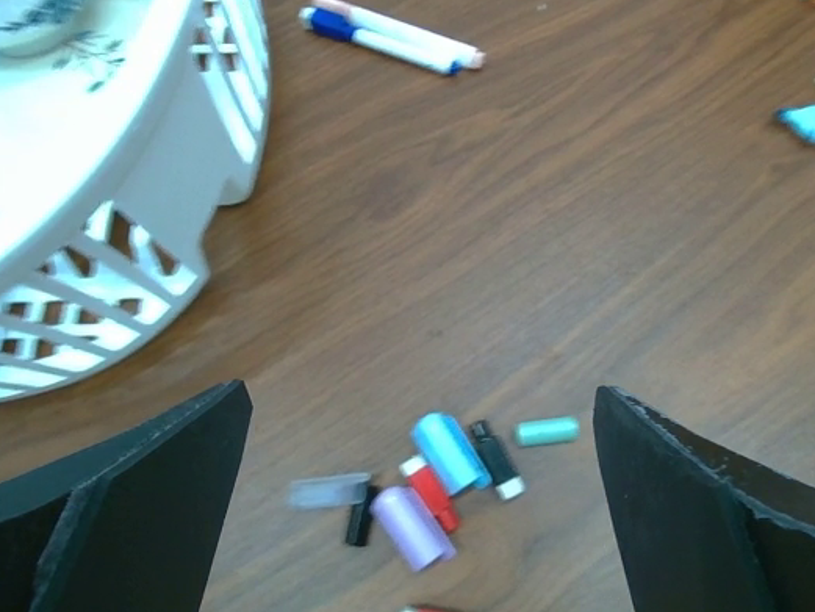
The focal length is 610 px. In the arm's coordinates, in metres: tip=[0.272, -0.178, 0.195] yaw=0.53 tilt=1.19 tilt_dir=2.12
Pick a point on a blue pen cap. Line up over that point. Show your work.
Blue pen cap: at (437, 434)
Where the gripper would land: (453, 458)
Error right in the image ≈ -0.008 m
Error up in the image ≈ 0.012 m
Image right, in the arm's axes = (cos(yaw), sin(yaw)) = (cos(0.53), sin(0.53)) = (0.863, 0.506)
Image up, in the arm's axes = (-sin(yaw), cos(yaw)) = (-0.506, 0.863)
Move = error right × image right + error up × image up = -0.008 × (0.863, 0.506) + 0.012 × (-0.506, 0.863) = (-0.013, 0.006) m
Target = tip + move = (0.272, -0.178) + (-0.013, 0.006) = (0.259, -0.172) m
Length of the move = √((-0.013)² + 0.006²) = 0.014 m
Lined up before moving (within 0.02 m)? 0.014 < 0.02, so yes
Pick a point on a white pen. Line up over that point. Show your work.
White pen: at (468, 57)
Where the gripper would land: (453, 458)
Error right in the image ≈ 0.011 m
Error up in the image ≈ 0.248 m
Image right, in the arm's axes = (cos(yaw), sin(yaw)) = (cos(0.53), sin(0.53)) = (0.863, 0.506)
Image up, in the arm's axes = (-sin(yaw), cos(yaw)) = (-0.506, 0.863)
Move = error right × image right + error up × image up = 0.011 × (0.863, 0.506) + 0.248 × (-0.506, 0.863) = (-0.116, 0.220) m
Target = tip + move = (0.272, -0.178) + (-0.116, 0.220) = (0.156, 0.042) m
Length of the move = √((-0.116)² + 0.220²) = 0.249 m
Lined up before moving (within 0.02 m)? 0.249 ≥ 0.02, so no
